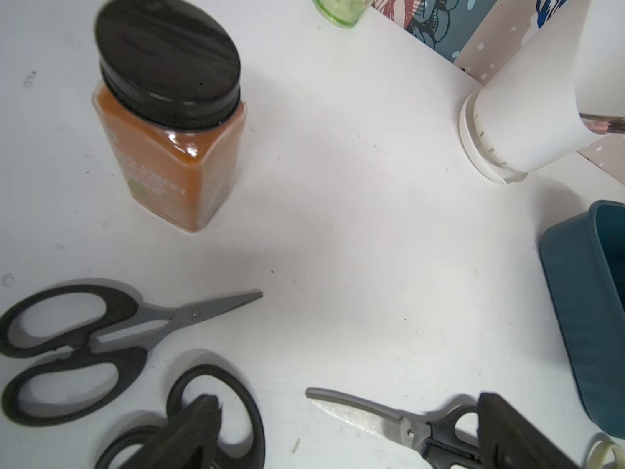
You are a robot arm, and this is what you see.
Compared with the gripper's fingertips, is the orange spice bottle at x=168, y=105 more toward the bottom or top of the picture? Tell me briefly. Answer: The orange spice bottle at x=168, y=105 is closer to the top edge than the gripper's fingertips.
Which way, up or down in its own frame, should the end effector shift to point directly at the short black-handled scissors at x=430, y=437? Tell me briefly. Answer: Shift down.
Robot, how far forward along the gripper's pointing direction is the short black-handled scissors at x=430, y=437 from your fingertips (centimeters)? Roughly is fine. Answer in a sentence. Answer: The fingertips would draw level with the short black-handled scissors at x=430, y=437 after a forward move of 6 cm.
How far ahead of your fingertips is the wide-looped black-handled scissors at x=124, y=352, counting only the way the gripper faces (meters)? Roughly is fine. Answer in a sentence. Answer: In the pointing direction, the distance still to close between the jaws and the wide-looped black-handled scissors at x=124, y=352 is 0.04 m.
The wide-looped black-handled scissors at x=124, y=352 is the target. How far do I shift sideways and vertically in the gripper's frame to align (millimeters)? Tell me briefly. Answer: You'd move 116 mm to the left and 24 mm down.
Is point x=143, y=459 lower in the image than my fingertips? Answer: Yes.
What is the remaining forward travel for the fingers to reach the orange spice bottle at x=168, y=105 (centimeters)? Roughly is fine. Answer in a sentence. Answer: Along the tool axis, the orange spice bottle at x=168, y=105 sits beyond the tool tip by 4 cm.
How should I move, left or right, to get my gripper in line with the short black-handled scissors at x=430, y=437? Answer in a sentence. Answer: To bring the tool in line with the short black-handled scissors at x=430, y=437, nudge it right.
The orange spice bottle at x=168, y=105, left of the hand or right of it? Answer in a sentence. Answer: With the gripper as reference, the orange spice bottle at x=168, y=105 sits to the left.
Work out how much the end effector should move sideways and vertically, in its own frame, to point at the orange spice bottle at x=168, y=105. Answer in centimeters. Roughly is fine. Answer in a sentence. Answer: It's 6 cm to the left and 8 cm up in the gripper's frame.
